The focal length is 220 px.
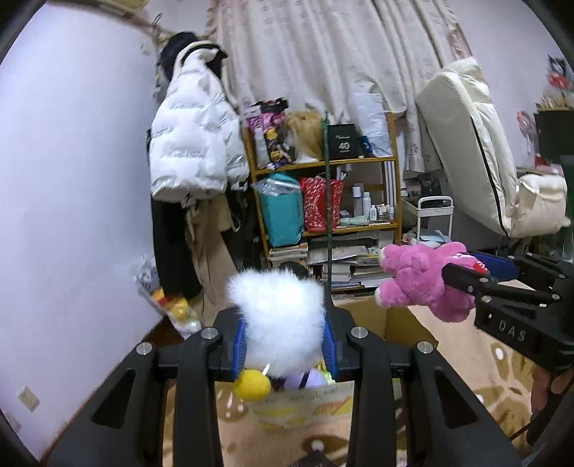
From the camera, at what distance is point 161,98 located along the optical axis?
1014 mm

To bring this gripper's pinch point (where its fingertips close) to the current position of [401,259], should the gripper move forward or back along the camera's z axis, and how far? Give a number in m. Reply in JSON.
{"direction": "forward", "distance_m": 0.043}

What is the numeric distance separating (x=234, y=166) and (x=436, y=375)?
2.980 feet

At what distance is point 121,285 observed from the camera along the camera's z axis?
0.802 metres

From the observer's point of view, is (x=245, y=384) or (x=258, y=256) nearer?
(x=245, y=384)

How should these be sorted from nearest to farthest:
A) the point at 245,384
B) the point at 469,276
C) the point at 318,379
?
the point at 245,384 < the point at 469,276 < the point at 318,379

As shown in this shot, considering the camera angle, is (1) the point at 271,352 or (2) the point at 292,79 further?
(2) the point at 292,79

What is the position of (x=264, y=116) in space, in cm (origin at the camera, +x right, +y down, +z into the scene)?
(-8.2, -50.6, 85.8)

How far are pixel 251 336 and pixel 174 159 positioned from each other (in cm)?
68.5

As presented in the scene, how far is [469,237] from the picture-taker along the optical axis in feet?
3.741

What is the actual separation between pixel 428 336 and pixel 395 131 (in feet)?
3.955

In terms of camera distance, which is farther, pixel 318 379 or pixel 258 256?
pixel 258 256

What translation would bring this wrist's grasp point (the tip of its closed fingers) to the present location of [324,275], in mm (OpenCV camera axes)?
(210, 177, 976)

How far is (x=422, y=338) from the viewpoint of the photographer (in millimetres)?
233

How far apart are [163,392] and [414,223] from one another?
1.241 m

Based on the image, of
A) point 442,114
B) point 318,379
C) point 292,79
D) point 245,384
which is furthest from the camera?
point 292,79

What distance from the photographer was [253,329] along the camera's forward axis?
0.272 feet

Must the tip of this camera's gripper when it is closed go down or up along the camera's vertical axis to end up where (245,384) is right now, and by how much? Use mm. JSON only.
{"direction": "down", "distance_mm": 25}

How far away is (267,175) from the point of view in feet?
3.306

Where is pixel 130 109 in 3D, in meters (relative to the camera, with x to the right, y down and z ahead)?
(-0.822, -0.666, 0.827)

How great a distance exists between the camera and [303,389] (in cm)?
18.6

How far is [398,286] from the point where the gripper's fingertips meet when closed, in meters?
0.109

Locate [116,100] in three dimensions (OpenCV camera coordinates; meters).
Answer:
(-0.854, -0.679, 0.721)

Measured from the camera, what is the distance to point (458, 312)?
5.46 inches

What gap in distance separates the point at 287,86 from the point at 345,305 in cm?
114.4

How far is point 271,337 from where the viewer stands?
0.263 ft

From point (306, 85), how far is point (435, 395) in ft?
4.244
